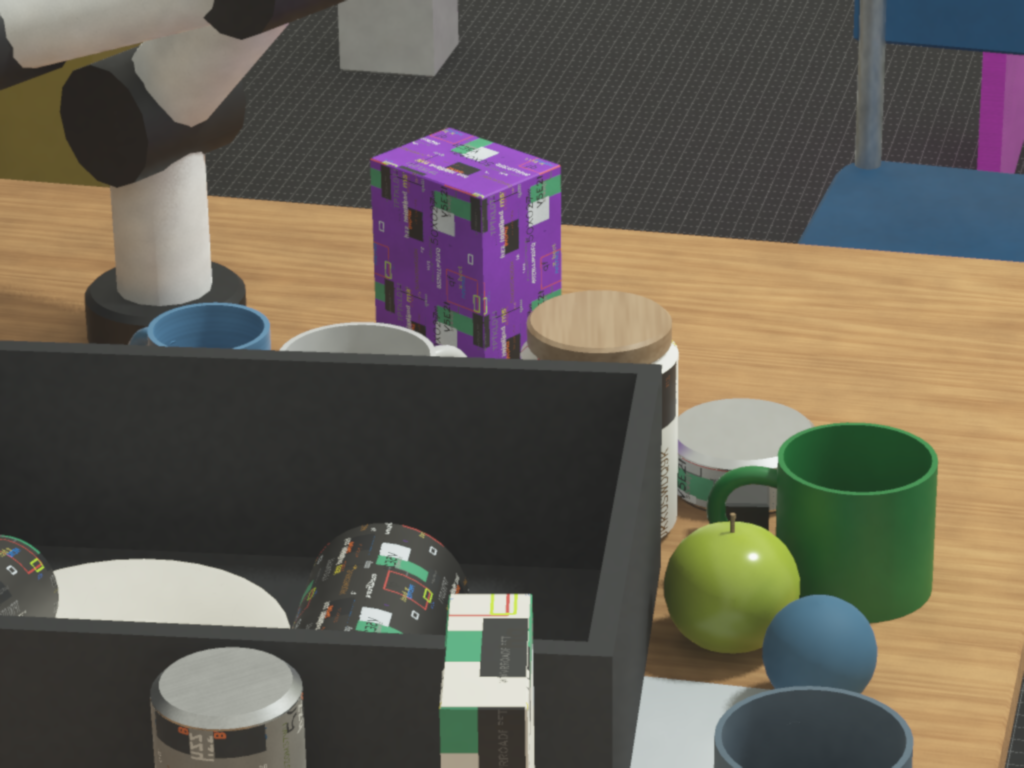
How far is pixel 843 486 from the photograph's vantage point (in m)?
1.79

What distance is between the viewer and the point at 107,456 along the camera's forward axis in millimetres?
1784

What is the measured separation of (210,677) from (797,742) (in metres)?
0.26

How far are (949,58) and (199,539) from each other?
3.56 meters

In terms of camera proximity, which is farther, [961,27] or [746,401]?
[961,27]

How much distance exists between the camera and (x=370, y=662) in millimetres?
1484

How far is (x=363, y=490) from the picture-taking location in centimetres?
177.5

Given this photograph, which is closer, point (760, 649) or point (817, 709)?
point (817, 709)

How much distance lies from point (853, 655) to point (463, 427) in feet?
0.84

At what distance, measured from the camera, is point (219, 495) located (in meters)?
1.79

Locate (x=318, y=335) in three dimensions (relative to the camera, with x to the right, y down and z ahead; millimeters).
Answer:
(-107, -27, 1842)

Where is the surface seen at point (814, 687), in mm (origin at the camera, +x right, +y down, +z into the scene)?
(133, 134, 1473)

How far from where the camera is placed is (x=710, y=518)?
1758 millimetres

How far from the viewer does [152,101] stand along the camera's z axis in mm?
1946

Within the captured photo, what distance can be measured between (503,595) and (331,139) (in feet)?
11.70

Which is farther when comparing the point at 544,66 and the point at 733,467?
the point at 544,66

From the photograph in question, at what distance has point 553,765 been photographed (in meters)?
1.50
